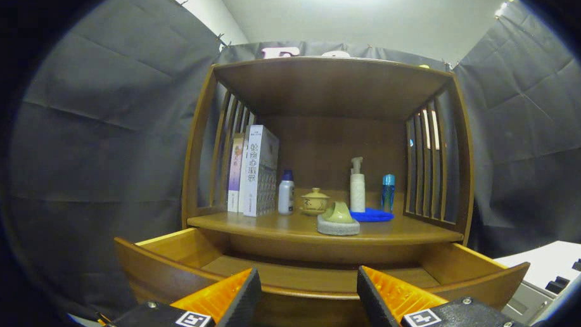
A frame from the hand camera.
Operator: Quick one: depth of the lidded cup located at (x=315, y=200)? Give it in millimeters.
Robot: 535 mm
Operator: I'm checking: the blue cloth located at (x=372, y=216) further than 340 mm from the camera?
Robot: Yes
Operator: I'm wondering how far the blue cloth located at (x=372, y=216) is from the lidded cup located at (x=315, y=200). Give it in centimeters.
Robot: 15.6 cm
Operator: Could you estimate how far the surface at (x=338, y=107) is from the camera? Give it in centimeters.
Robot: 61.4 cm
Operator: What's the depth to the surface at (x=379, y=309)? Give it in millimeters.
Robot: 74 mm
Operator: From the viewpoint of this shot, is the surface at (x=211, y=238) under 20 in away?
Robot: Yes
